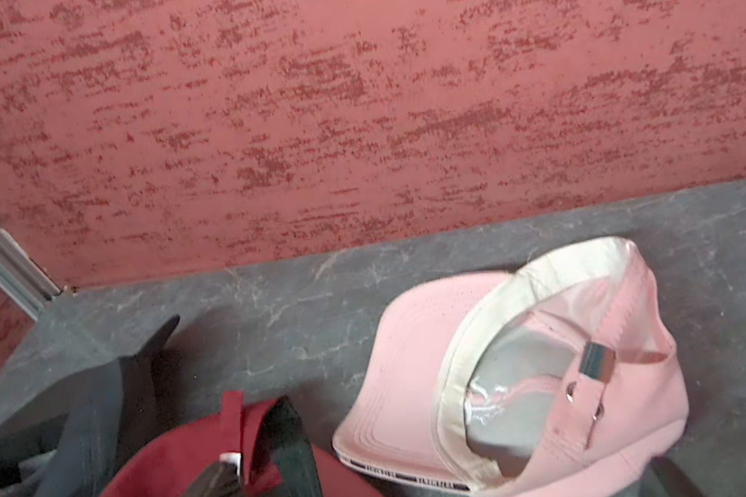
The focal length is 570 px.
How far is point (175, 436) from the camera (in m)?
0.43
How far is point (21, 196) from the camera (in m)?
0.72
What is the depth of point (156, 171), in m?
0.66
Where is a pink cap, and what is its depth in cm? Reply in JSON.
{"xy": [524, 387], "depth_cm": 44.2}
